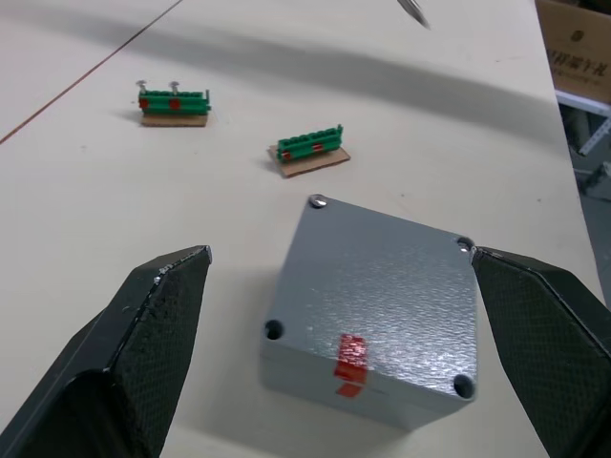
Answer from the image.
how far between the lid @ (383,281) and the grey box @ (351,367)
The distance is about 3.5 centimeters.
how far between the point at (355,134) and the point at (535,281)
The distance is about 22.7 centimeters.
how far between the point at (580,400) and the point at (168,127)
The distance is about 26.7 centimeters.
